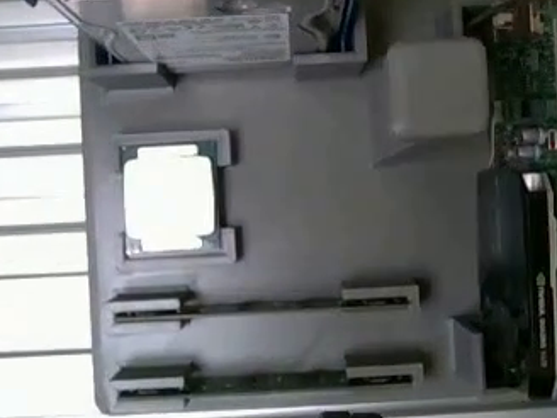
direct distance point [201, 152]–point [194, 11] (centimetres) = 10.4
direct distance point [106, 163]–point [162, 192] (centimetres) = 3.7
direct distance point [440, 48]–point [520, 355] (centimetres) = 13.9
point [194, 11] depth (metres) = 0.227
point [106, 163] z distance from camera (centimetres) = 33.4
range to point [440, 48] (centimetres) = 19.2
